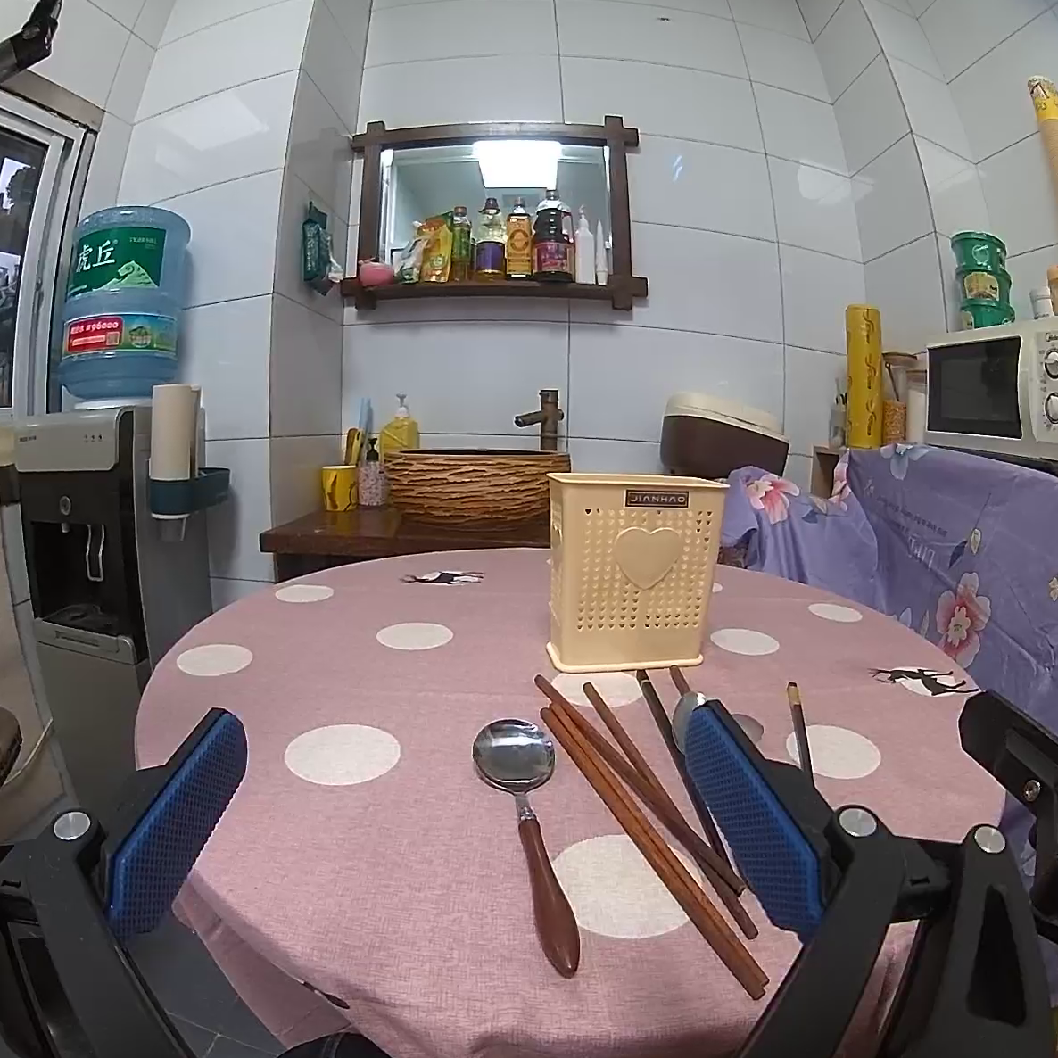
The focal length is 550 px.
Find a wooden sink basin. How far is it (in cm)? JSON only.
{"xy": [451, 488], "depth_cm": 98.2}
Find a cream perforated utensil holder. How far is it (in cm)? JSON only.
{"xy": [634, 540], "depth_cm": 40.8}
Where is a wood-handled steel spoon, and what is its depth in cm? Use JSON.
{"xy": [510, 754], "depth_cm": 28.8}
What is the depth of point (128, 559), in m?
0.839
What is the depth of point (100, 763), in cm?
93.2
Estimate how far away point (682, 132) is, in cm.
111.0
